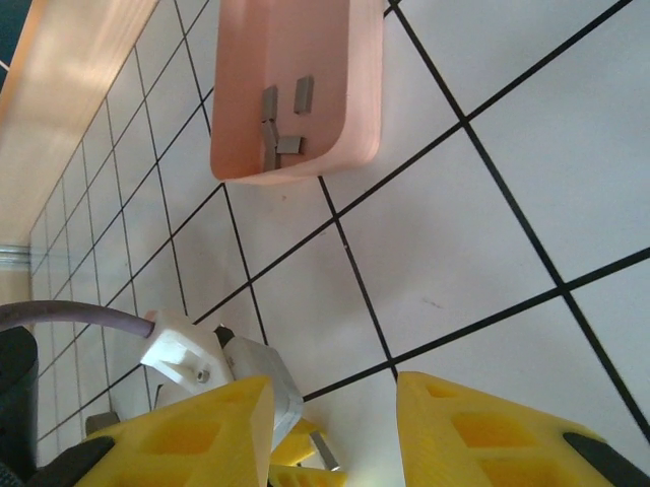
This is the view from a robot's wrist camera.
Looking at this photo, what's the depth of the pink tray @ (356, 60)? Close to 8.7 inches.
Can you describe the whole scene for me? Two yellow gripper fingers reach in from the bottom of the view over a white surface marked with a grid of black lines. A pink container with a few small grey pieces in it sits near the top, and a white device with a thick purplish-grey cable is at the lower left. A light wooden edge runs along the upper left.
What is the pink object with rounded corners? It is an open plastic container with a few small grey pieces inside.
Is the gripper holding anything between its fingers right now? It doesn't appear to be.
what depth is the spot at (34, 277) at 29.8 inches, roughly.
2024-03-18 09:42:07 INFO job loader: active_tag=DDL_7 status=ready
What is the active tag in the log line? DDL_7
